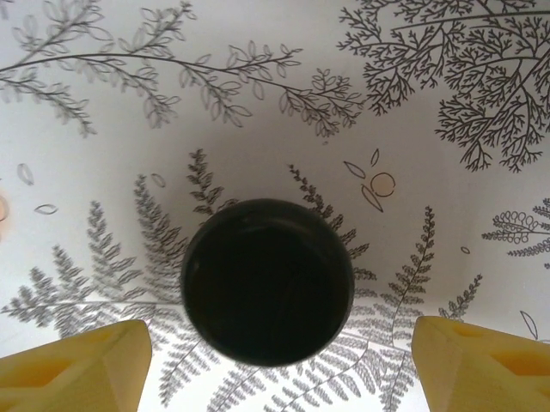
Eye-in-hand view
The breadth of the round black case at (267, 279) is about 4.8 cm.
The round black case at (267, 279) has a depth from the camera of 8.9 cm.
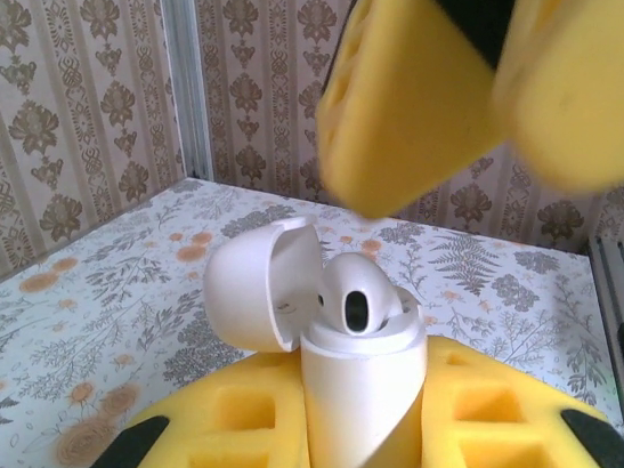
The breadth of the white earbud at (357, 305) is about 1.2 cm.
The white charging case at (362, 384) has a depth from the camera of 6.4 cm.
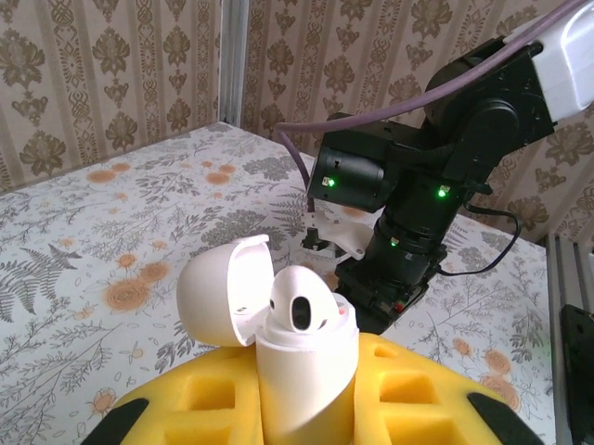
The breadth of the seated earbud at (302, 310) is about 1.2 cm.
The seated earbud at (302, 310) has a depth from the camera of 6.8 cm.
